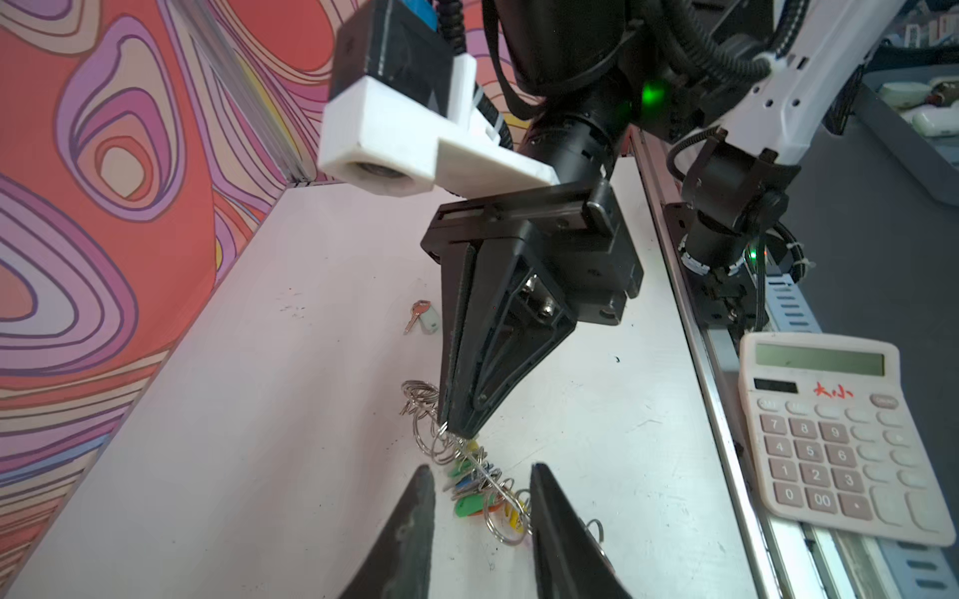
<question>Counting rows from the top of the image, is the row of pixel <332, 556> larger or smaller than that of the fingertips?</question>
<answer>Larger</answer>
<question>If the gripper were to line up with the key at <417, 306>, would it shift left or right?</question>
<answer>Left</answer>
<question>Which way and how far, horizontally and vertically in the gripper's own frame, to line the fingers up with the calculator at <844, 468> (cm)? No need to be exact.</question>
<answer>30 cm right; 15 cm down</answer>
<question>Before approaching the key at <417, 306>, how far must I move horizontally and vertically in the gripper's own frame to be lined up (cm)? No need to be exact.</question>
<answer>9 cm left; 14 cm down</answer>
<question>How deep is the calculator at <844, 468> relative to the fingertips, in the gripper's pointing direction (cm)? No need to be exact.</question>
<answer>12 cm</answer>
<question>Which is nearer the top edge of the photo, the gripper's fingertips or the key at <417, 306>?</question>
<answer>The key at <417, 306></answer>
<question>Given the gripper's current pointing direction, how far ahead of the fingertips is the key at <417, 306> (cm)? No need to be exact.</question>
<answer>35 cm</answer>
